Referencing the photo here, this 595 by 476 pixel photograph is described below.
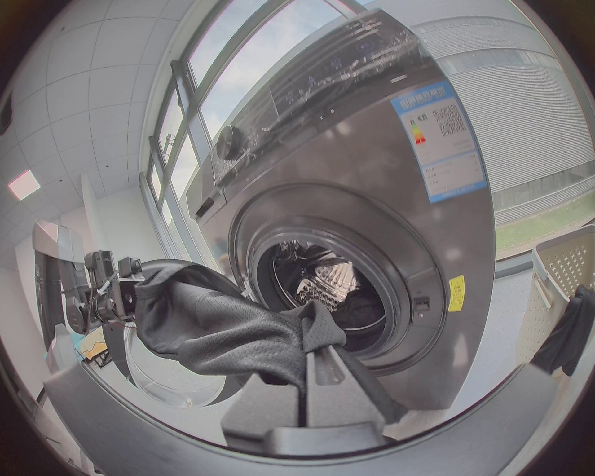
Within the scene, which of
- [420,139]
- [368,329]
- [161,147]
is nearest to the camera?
[420,139]

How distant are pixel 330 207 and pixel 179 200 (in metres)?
2.65

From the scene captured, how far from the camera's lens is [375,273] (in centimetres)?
20.3

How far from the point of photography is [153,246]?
2561 mm

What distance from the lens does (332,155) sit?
0.17 m

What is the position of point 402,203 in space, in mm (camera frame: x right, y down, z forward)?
(110, -36, 151)

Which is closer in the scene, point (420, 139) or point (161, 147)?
point (420, 139)

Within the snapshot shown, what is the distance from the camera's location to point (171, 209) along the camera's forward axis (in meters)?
2.07

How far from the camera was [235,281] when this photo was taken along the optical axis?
427 millimetres

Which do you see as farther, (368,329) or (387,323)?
(368,329)

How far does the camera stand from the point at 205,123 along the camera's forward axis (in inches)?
48.52

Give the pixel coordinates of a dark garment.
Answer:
(566, 334)

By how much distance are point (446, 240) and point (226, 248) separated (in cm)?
42.2

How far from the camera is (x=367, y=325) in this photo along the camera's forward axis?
1.125ft

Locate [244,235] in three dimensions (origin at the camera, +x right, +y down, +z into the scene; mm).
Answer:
(-113, -4, 332)

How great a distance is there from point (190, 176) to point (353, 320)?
2.12 m

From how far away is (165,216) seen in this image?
256.3cm

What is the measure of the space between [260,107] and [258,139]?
0.05 metres
